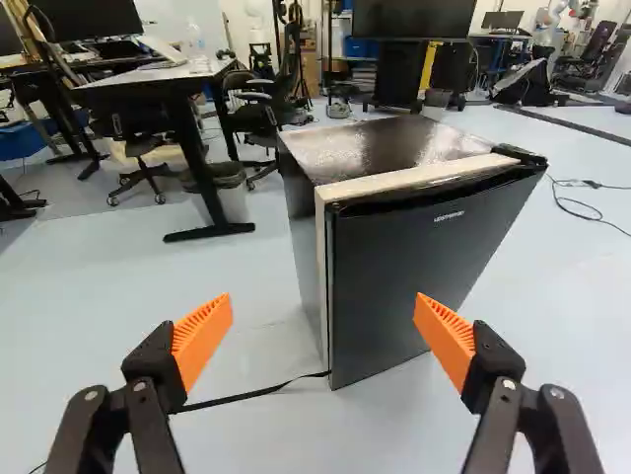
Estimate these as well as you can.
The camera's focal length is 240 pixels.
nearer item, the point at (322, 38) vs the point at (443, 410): point at (443, 410)
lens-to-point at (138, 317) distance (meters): 1.09
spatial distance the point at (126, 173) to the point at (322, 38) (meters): 3.71
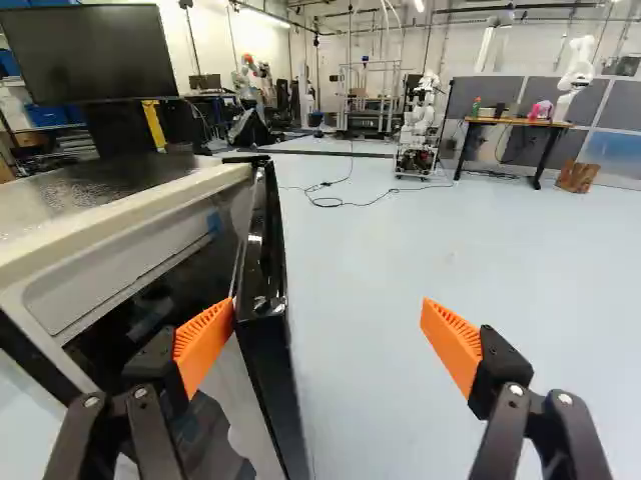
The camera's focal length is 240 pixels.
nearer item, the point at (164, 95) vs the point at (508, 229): point at (508, 229)
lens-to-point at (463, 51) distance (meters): 6.26
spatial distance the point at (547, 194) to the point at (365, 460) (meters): 3.47
